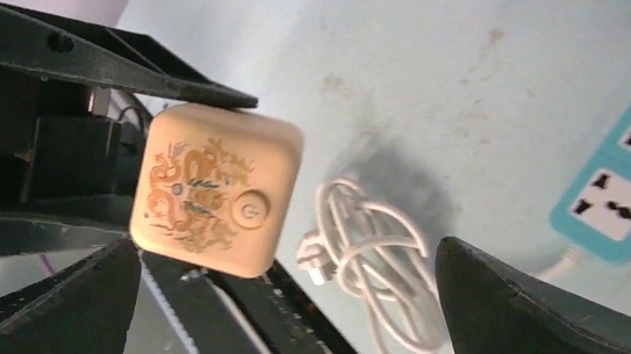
Report fingertip-to-beige cube plug @ (223, 153) range.
A. 3 centimeters
B. 5 centimeters
-> B
